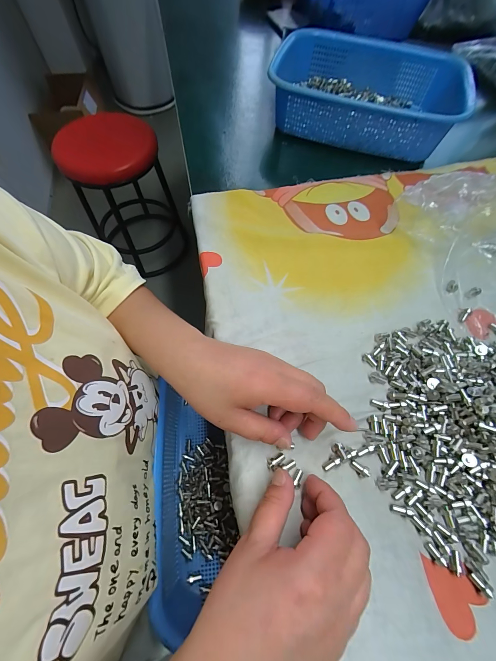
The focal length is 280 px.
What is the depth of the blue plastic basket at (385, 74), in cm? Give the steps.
Edge pixels: (267, 72), (474, 110)
Real span ≈ 32.5 cm
Apparent span = sqrt((474 - 267)^2 + (110 - 72)^2) = 210 px
Depth = focal length * real span / apparent span = 280 * 32.5 / 210 = 43.3 cm
